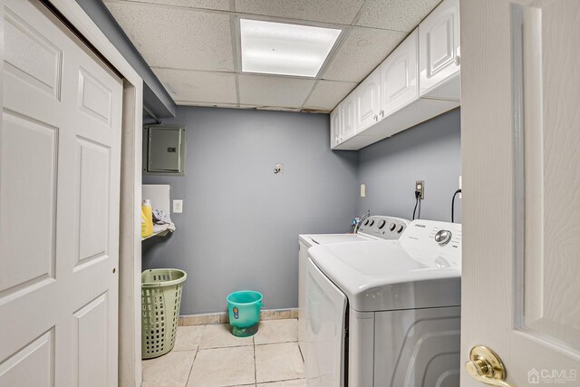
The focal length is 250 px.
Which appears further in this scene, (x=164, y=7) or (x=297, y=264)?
(x=297, y=264)

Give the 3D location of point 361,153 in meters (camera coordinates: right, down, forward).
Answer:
(0.78, -0.44, 2.79)

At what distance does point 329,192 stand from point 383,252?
1396 millimetres

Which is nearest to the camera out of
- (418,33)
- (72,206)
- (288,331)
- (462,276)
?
(462,276)

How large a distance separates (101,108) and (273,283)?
6.78ft

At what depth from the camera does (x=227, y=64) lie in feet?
5.71

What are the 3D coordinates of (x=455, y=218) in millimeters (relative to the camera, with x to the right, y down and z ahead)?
(991, 152, 1526)

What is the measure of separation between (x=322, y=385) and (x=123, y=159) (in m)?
1.64

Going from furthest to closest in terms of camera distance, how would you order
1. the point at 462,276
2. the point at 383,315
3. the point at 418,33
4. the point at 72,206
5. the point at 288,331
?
the point at 288,331 → the point at 418,33 → the point at 72,206 → the point at 383,315 → the point at 462,276

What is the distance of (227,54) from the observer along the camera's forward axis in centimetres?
162

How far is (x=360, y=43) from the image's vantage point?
1486 millimetres

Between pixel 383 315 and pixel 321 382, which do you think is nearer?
pixel 383 315

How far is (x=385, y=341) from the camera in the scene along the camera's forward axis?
0.92 metres

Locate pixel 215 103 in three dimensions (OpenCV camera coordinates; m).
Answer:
(-0.72, -0.86, 2.46)

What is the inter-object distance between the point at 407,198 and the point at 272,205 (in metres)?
1.29

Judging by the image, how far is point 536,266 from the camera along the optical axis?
1.46 feet

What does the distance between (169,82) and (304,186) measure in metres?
1.54

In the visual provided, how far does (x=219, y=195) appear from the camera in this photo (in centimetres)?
257

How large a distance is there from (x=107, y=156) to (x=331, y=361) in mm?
1501

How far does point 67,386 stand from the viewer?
1065 millimetres

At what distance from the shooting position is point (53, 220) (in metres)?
1.00

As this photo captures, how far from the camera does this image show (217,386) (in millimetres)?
1701

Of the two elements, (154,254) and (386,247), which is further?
(154,254)
